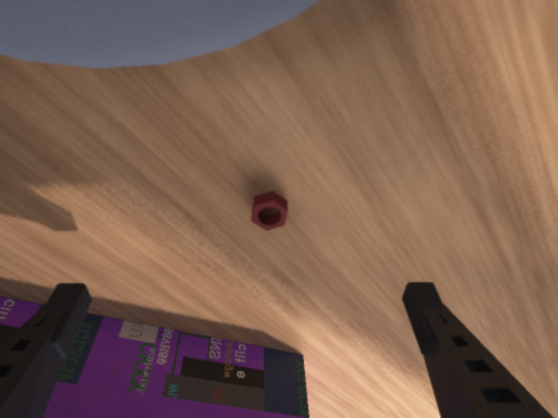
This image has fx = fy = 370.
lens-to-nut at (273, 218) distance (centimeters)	10.9
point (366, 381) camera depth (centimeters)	17.5
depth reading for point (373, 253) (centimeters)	12.2
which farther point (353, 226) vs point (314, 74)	point (353, 226)
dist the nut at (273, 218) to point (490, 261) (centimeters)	7.8
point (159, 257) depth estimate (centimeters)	12.0
